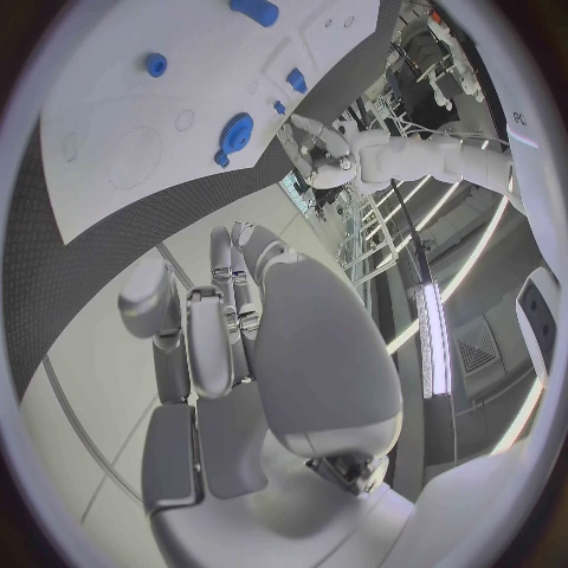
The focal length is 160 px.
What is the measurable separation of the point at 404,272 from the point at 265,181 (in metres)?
2.793

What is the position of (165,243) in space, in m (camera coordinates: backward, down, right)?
(-0.706, -0.168, -0.601)

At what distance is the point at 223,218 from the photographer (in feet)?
2.905

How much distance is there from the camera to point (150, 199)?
16.3 cm

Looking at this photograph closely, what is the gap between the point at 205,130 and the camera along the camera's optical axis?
0.153 m

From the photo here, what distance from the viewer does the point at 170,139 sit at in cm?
12.2

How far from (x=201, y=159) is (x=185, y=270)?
0.650m

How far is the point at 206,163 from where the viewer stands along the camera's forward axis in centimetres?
21.0

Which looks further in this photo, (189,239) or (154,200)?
(189,239)

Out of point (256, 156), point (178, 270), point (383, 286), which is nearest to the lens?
point (256, 156)

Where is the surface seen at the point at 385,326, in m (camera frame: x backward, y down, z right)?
(-2.148, 0.544, 1.668)

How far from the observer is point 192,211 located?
0.290m

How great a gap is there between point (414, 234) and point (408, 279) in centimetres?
219.3

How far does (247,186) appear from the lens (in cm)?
45.0

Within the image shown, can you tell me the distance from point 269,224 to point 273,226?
3.9 cm

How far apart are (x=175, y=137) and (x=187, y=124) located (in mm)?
17

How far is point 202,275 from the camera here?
76.9 cm

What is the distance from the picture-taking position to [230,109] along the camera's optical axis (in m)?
0.152

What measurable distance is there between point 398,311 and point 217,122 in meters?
2.767

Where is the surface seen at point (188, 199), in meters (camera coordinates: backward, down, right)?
(-0.247, -0.121, -0.164)

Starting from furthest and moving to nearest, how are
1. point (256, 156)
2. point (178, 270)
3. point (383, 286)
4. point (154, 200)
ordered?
point (383, 286) → point (178, 270) → point (256, 156) → point (154, 200)

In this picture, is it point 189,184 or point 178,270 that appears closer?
point 189,184

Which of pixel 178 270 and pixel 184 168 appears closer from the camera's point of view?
pixel 184 168
